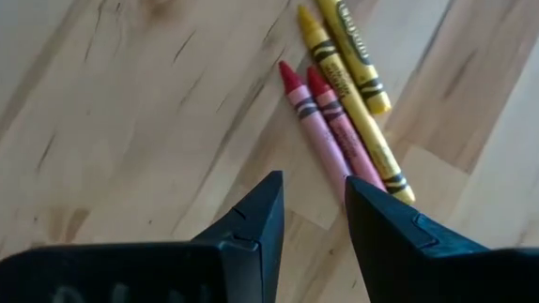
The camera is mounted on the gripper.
**what in-plane offset gets the end effector aligned with the yellow Crayola crayon near (339, 11) in the wrist cam view
a: right: 0.01 m and down: 0.06 m
b: right: 0.01 m and up: 0.06 m**
b

**How far is the pink crayon near (314, 124) in front of your fingers, counting only the direction they point?
a: 0.04 m
b: 0.03 m
c: 0.09 m
d: 0.06 m**
b

**With a tolerance of 0.03 m, is the gripper pointed at the pink crayon near (314, 124)?
a: Yes
b: No**
a

